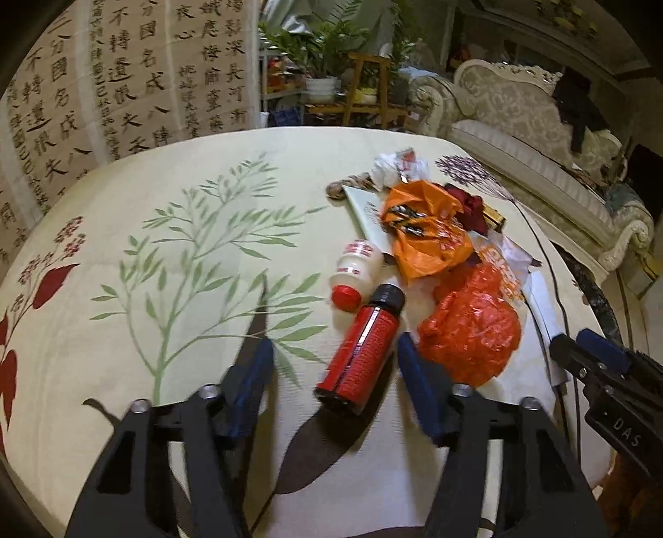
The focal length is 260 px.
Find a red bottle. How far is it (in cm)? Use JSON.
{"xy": [361, 352], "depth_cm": 10.6}
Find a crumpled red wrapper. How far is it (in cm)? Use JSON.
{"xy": [473, 327], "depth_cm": 9.9}
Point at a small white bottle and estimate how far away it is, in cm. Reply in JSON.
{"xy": [356, 269], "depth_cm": 13.8}
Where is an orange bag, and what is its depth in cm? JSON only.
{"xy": [423, 236], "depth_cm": 15.0}
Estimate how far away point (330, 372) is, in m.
0.10
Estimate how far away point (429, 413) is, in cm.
6.9
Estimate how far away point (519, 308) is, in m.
0.15
